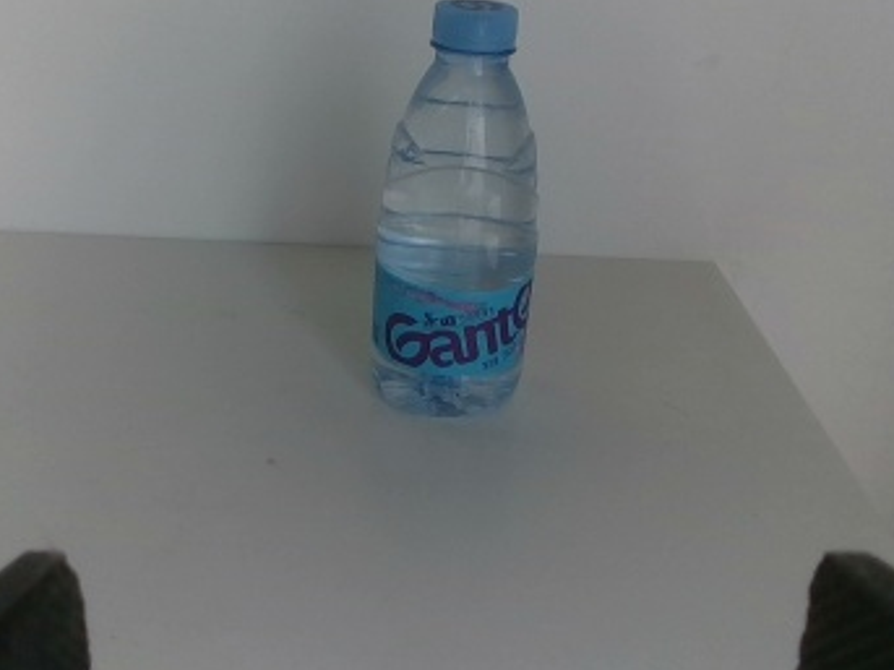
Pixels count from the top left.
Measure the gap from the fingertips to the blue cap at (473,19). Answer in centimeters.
37.1
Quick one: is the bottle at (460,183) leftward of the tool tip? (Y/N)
N
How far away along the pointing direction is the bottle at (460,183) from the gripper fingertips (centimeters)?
35.9
